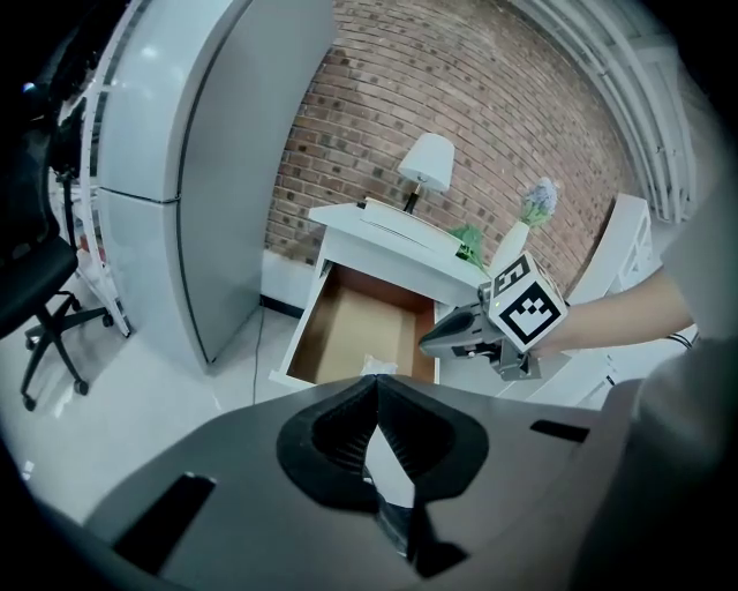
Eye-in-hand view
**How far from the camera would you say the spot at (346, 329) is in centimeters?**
42.9

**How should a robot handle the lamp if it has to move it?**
Grip its dark stem, keep it upright, and avoid squeezing the shade

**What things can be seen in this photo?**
Lamp, white table with open drawer, flowers, vase, office chair, tall grey cabinet, brick wall, grippers, a person's arm

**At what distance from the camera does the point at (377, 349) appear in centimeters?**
42.9

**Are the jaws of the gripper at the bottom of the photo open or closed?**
They look closed at the tips

